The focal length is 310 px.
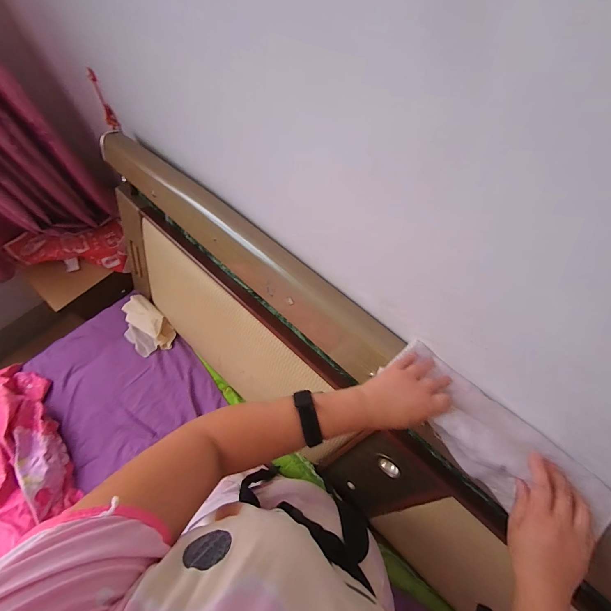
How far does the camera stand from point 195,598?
0.637 ft

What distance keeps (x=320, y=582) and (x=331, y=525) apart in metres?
0.153

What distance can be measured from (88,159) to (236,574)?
4.357 feet

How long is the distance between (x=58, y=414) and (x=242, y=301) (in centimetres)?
68.5

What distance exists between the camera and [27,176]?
0.974 meters

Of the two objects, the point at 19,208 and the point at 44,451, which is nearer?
the point at 44,451

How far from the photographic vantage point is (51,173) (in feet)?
3.310

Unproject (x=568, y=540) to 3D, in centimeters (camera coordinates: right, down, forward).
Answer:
(29.8, 26.7, 35.2)

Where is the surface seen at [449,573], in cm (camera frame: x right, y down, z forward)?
(33.6, 62.9, 72.7)

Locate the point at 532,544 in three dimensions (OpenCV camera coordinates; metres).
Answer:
(0.265, 0.278, 0.361)

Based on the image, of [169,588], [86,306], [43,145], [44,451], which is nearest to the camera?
[169,588]

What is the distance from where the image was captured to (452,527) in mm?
733

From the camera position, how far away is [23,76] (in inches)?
31.84

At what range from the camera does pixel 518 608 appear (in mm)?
344

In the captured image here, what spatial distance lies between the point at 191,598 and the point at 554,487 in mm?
423

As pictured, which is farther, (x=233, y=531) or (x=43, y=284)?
(x=43, y=284)

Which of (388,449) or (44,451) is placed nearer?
(388,449)

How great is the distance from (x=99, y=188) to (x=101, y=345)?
607 mm

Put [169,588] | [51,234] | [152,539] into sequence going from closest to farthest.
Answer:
[169,588], [152,539], [51,234]

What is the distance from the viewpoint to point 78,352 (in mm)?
1001

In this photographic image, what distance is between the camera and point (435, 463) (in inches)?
22.93

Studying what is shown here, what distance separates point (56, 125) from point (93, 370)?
751 mm

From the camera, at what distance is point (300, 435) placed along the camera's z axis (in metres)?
0.375
